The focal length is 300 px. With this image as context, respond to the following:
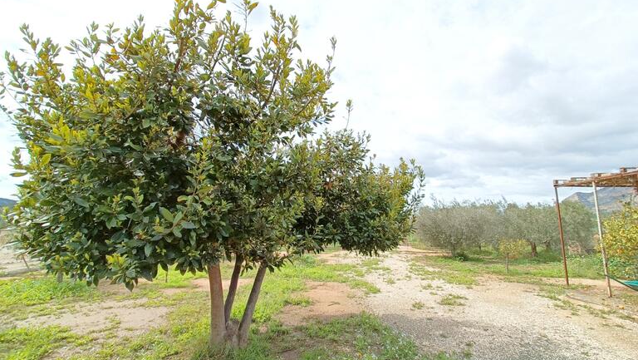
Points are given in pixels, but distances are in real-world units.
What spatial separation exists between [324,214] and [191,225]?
98.1 inches

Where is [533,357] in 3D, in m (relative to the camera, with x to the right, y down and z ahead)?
(3.31, 2.74, 4.64)

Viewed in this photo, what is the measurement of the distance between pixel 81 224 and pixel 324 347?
399 cm

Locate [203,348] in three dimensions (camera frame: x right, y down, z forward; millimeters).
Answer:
(-1687, 2473, 4419)

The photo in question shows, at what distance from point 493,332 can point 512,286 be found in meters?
5.37

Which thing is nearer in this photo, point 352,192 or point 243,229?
point 243,229

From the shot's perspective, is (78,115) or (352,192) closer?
(78,115)

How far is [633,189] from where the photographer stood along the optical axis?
369 inches

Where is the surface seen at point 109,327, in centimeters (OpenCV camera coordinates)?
(-417, 292, 599)

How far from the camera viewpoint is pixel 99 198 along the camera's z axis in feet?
7.60

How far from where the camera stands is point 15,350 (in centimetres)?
485

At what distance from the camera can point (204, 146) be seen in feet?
7.90

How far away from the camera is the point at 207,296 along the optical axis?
8.36 metres

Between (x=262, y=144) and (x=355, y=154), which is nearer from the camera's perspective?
(x=262, y=144)

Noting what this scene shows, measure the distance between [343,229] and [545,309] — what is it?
6278mm

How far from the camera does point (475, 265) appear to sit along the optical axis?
15.0m

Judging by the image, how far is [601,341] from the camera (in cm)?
527

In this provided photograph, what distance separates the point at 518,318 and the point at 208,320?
6583 millimetres

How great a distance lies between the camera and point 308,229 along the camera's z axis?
4166 millimetres

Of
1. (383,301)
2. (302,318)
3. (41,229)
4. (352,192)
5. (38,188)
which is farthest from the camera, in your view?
(383,301)

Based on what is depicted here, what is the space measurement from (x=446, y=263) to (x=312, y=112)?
1467 cm

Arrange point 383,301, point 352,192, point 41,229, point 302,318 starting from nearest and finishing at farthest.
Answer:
point 41,229 < point 352,192 < point 302,318 < point 383,301

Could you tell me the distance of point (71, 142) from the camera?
6.69 ft
